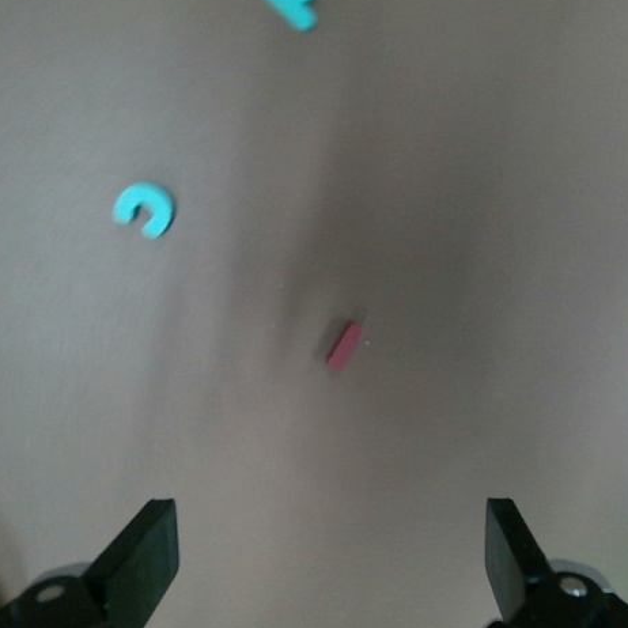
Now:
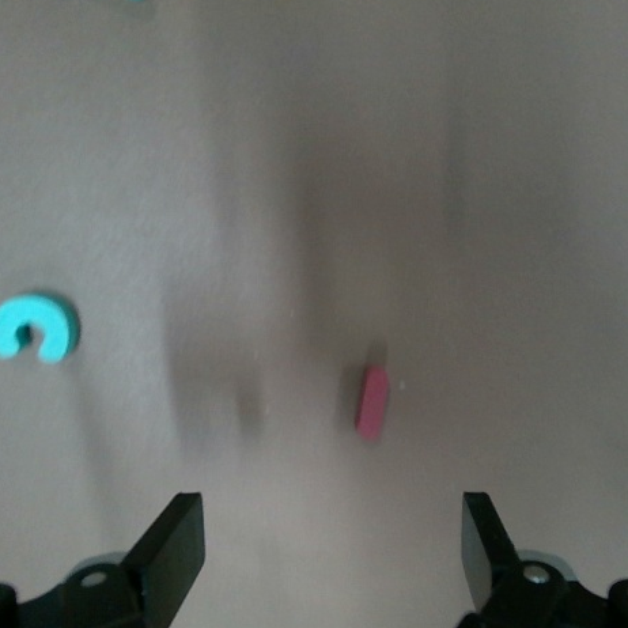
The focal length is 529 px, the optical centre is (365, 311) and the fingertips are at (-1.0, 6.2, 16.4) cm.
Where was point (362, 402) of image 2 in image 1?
[337, 344]
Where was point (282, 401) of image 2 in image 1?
[286, 323]
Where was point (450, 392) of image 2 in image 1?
[396, 358]
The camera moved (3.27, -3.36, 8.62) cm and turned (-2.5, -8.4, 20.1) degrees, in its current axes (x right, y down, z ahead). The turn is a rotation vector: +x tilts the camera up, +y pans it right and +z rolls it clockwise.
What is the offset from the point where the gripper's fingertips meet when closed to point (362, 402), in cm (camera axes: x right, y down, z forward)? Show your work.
In image 1: (337, 344)
Lens distortion: small
Without the rotation = (337, 344) rotated by (2.5, 8.4, -20.1) degrees = (422, 316)
Disparity in y = 316 - 402 = -86 px
Pixels from centre = 316 - 311 = 5 px
Depth = (focal length * move down - pixels from centre * move ahead) / disparity = (529 * (-3.36) - 5 * 8.62) / (-86) = (-1777.44 - 43.1) / (-86) = -1820.54 / (-86) = 21.2 cm
Right of the camera = (x - centre x) * depth / focal length = (362 - 365) * 21.2 / 529 = -0.1 cm
Down from the camera = (y - centre y) * depth / focal length = (402 - 311) * 21.2 / 529 = 3.6 cm
Offset = (right, down, depth) - fingertips = (-0.1, 3.6, 21.2) - (-1.0, 6.2, 16.4) = (0.9, -2.6, 4.8) cm
Would closing now pinch that exact spot? no
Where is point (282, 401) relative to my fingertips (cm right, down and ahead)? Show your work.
In image 1: (286, 323)
Lens distortion: small
Without the rotation = (286, 323) rotated by (2.5, 8.4, -20.1) degrees = (367, 313)
Disparity in y = 313 - 401 = -88 px
Pixels from centre = 313 - 311 = 2 px
Depth = (focal length * move down - pixels from centre * move ahead) / disparity = (529 * (-3.36) - 2 * 8.62) / (-88) = (-1777.44 - 17.24) / (-88) = -1794.68 / (-88) = 20.4 cm
Right of the camera = (x - centre x) * depth / focal length = (282 - 365) * 20.4 / 529 = -3.2 cm
Down from the camera = (y - centre y) * depth / focal length = (401 - 311) * 20.4 / 529 = 3.5 cm
Offset = (right, down, depth) - fingertips = (-3.2, 3.5, 20.4) - (-1.0, 6.2, 16.4) = (-2.2, -2.7, 4.0) cm
Would closing now pinch that exact spot? no
